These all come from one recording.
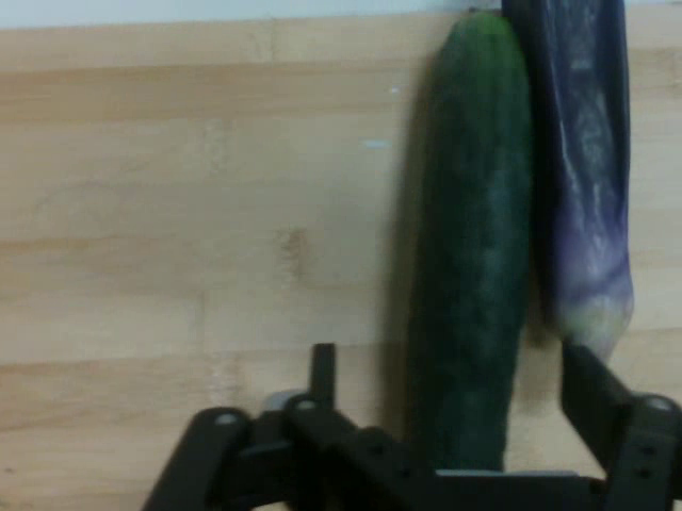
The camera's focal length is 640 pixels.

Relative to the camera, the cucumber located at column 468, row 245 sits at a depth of 22 cm.
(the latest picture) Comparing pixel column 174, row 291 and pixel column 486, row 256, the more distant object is pixel column 174, row 291.
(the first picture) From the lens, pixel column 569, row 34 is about 24 cm away.
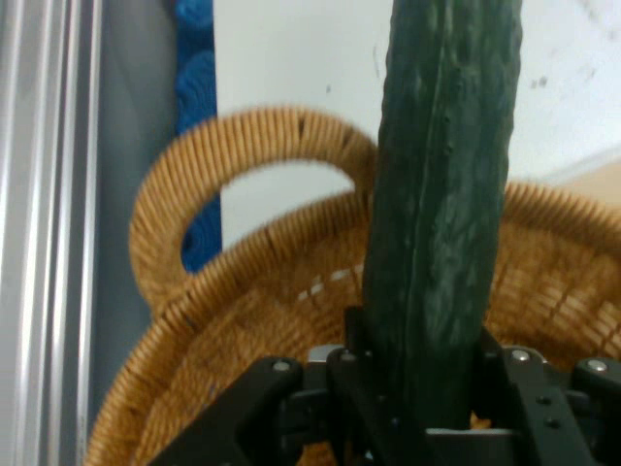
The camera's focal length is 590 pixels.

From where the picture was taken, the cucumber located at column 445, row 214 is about 13 cm away.
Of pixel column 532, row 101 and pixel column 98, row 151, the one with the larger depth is pixel column 98, row 151.
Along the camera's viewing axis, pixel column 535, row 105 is 33 cm out.
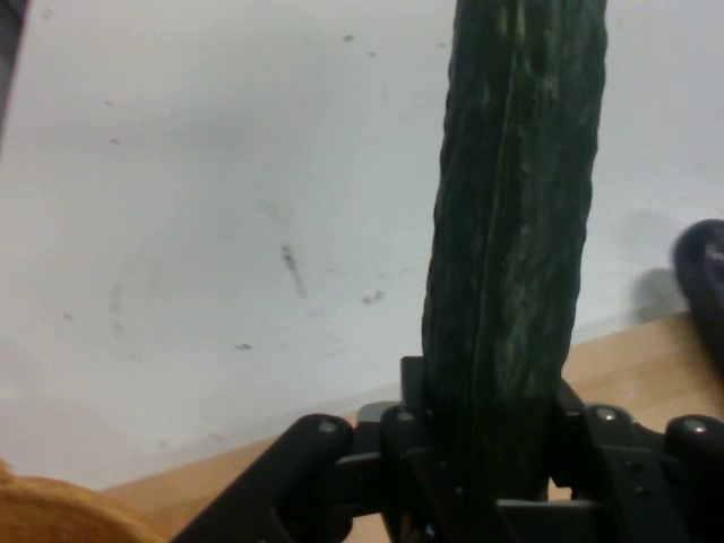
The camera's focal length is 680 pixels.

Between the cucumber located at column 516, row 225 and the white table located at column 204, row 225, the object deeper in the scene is the white table.
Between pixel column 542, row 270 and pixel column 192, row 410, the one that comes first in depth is pixel column 542, row 270.
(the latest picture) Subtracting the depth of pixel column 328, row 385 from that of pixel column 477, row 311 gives -28 cm.
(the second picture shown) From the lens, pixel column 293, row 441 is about 13 cm away.
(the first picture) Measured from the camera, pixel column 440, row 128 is 24 cm away.
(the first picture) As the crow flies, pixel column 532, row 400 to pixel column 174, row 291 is 15 cm.
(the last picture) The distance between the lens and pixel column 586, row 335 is 41 cm.
